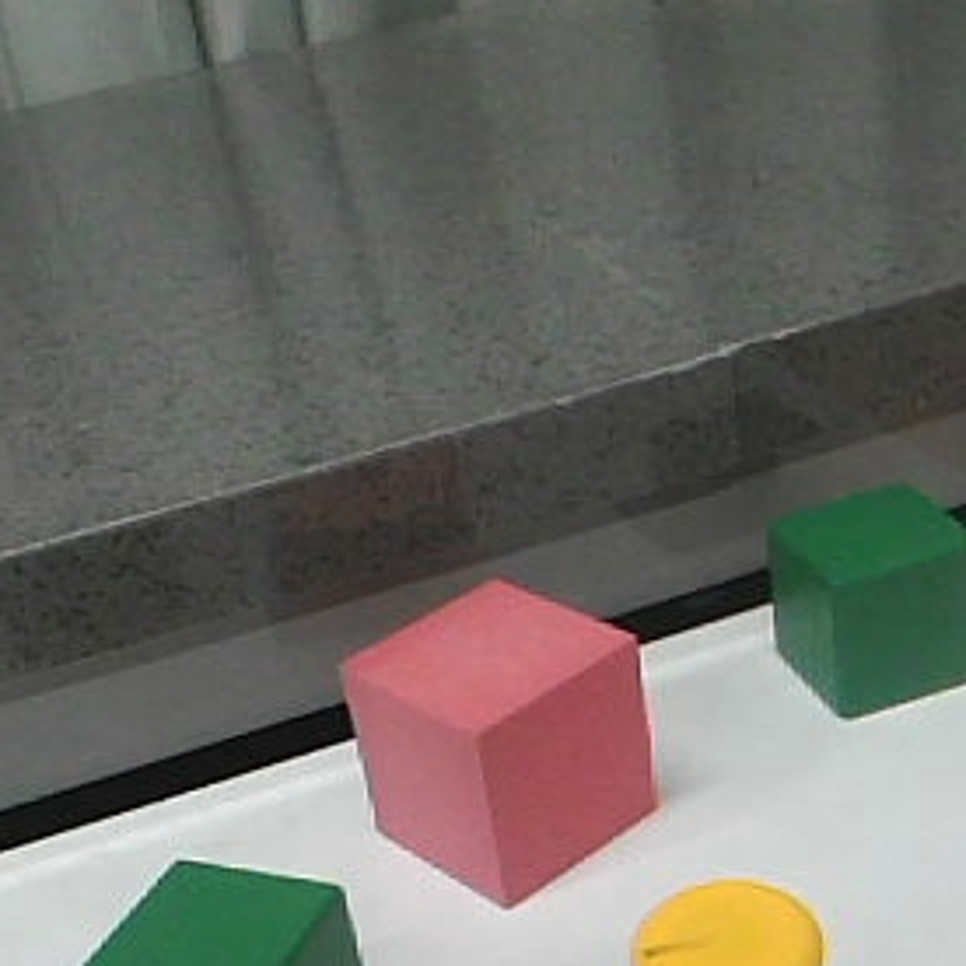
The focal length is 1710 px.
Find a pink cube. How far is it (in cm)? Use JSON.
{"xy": [502, 705], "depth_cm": 44.9}
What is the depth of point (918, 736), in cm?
51.0
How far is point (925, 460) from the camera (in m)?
0.579
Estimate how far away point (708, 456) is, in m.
0.547
